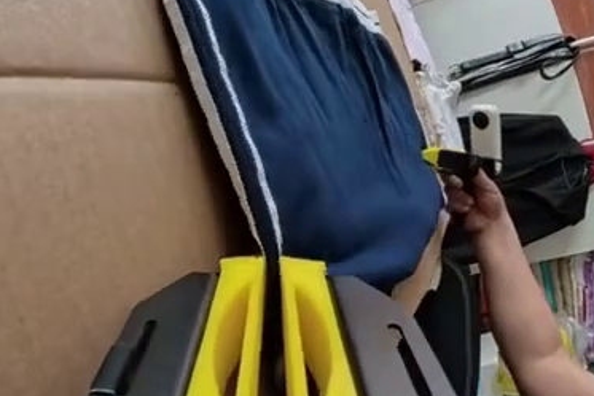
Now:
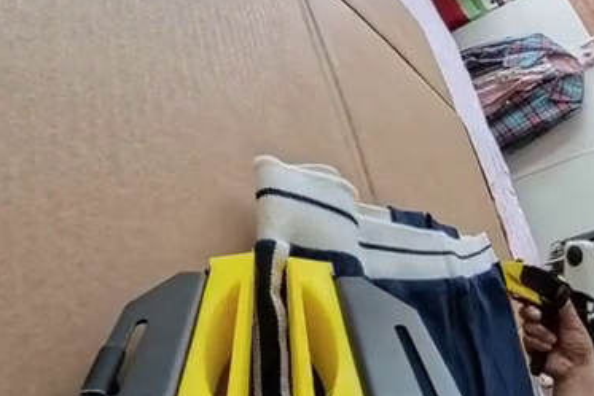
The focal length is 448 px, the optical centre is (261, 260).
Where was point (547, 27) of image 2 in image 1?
out of view
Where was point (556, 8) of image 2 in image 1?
out of view
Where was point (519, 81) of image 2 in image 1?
out of view
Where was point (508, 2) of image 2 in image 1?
out of view
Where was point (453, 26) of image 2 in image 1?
out of view
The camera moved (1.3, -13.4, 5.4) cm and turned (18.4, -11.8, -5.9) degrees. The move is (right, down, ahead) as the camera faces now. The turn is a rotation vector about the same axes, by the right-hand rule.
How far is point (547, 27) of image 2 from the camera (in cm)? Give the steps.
In image 1: out of view, so can't triangulate
Depth by eye ≈ 205.4 cm
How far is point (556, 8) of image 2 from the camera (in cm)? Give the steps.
In image 1: out of view, so can't triangulate
Depth by eye ≈ 201.2 cm
